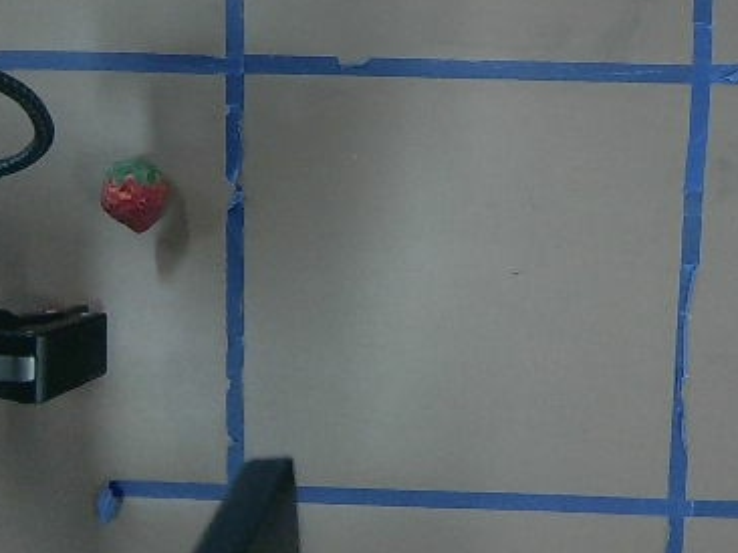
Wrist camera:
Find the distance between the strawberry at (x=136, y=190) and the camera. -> ~18.5 in
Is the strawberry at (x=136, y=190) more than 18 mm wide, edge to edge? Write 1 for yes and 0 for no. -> 1
